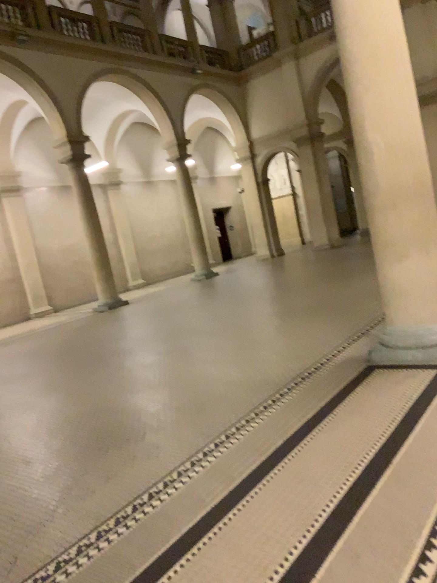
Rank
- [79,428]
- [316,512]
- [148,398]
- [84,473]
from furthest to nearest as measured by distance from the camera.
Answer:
[148,398] > [79,428] > [84,473] > [316,512]

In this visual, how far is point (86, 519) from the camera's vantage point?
266 cm

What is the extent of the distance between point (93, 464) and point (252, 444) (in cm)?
112

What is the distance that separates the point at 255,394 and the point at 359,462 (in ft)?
4.96

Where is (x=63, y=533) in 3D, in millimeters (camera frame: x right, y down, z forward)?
(-819, 1319, 2580)

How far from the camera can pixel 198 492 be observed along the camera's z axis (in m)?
2.69

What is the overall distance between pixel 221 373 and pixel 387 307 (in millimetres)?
1679

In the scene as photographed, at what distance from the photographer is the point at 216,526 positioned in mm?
2332

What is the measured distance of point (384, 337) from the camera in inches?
163

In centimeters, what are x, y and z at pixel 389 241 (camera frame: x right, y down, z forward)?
(142, -36, 401)

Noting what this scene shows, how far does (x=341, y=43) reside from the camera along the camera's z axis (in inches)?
154

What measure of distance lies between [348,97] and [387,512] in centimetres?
319

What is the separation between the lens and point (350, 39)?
12.7ft

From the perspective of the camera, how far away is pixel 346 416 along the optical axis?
3.22m

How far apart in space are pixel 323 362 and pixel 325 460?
1909 mm

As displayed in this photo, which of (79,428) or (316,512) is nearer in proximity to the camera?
(316,512)

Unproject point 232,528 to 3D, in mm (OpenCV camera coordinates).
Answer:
(70, 1148, 2287)

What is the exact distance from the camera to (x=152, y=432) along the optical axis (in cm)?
371

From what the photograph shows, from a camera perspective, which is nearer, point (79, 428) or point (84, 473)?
point (84, 473)

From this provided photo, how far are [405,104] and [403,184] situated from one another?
61 centimetres

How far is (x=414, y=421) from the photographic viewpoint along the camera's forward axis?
2967 millimetres

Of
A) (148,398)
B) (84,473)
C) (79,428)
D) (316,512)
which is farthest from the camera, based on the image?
(148,398)
